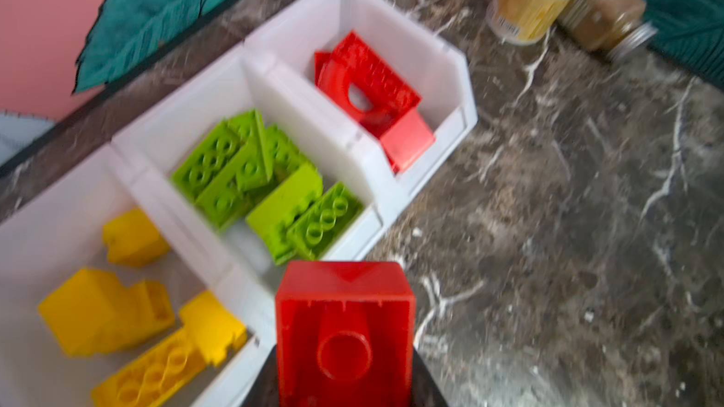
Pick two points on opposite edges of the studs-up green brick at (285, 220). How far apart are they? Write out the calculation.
True span ≈ 6.0 cm
Opposite edges: (264, 241), (322, 185)
Span in the image = √((322 - 264)² + (241 - 185)²) = 81 px
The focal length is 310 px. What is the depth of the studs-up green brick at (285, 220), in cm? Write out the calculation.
Distance from the camera = focal length · true span / span in the image = 310 · 6.0 / 81 = 23.0 cm
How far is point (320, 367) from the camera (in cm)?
7.0
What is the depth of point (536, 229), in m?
0.292
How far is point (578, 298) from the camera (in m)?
0.271
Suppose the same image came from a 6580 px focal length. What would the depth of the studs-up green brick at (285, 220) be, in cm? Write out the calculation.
Distance from the camera = focal length · true span / span in the image = 6580 · 6.0 / 81 = 487.4 cm
